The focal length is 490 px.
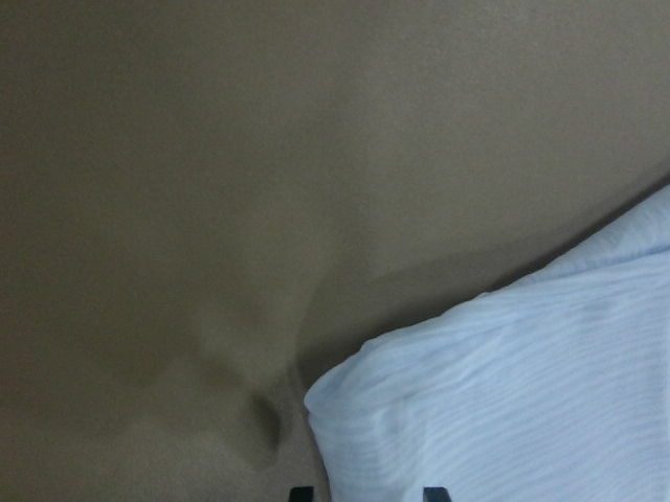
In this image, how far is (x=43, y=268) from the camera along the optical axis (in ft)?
0.418

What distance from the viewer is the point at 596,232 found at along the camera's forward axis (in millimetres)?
197

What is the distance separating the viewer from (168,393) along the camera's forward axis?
5.78 inches

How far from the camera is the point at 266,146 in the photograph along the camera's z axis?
0.144 m

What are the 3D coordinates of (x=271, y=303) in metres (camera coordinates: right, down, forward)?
(-0.020, 0.016, 0.154)

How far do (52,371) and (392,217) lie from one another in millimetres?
111

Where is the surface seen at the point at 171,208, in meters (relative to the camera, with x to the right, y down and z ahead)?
(-0.046, -0.013, 0.137)

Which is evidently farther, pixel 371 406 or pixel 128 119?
pixel 371 406

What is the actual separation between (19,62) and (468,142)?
0.135 metres

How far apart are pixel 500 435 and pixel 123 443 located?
14.0 cm

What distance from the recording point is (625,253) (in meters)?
0.191

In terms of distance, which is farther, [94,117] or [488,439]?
[488,439]

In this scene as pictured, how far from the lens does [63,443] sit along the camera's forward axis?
0.138 metres

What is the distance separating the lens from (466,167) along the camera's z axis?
173mm

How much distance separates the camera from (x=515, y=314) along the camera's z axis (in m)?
0.178

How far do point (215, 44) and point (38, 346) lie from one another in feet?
0.311

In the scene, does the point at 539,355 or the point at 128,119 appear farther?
the point at 539,355

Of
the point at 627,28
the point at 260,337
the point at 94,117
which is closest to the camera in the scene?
the point at 94,117

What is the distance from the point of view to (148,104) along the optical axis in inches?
5.10

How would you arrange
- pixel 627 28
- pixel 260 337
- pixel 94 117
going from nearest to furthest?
pixel 94 117
pixel 260 337
pixel 627 28

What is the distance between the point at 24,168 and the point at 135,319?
1.90 inches

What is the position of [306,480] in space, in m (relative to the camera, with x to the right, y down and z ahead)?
(-0.010, 0.080, 0.172)

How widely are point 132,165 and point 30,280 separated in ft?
0.130
